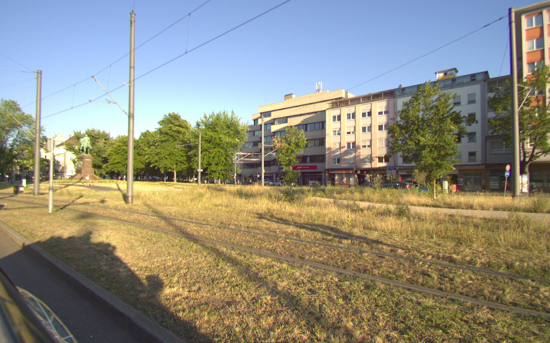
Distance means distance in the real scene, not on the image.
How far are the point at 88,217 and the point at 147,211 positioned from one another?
284 centimetres

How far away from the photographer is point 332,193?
79.0ft

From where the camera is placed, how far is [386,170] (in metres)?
43.0

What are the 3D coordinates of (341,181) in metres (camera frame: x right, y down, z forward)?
(14.49, 2.20, 59.04)

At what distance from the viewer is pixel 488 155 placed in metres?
42.7

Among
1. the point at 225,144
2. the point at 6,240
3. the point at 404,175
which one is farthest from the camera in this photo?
the point at 225,144

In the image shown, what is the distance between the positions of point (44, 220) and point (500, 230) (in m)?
14.6

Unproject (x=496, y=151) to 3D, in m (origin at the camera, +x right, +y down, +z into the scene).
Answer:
(33.74, -2.78, 42.70)

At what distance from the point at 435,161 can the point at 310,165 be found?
176 ft

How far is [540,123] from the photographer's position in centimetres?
2868

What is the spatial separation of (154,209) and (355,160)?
48181 millimetres

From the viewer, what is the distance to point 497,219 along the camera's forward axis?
10051mm

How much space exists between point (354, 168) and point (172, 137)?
133 ft

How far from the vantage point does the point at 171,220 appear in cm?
1069

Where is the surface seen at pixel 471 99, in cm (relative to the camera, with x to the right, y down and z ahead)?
(3124, -1072, 4450)

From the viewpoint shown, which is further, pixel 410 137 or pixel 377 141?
pixel 377 141

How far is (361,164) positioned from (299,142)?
139 ft

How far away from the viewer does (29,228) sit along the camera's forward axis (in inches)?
323

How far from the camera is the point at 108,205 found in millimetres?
16728

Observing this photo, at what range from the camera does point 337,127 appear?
59.7 m

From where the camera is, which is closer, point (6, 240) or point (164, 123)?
point (6, 240)

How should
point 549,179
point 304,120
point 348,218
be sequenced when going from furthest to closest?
point 304,120 > point 549,179 > point 348,218

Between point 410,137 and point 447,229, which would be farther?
point 410,137
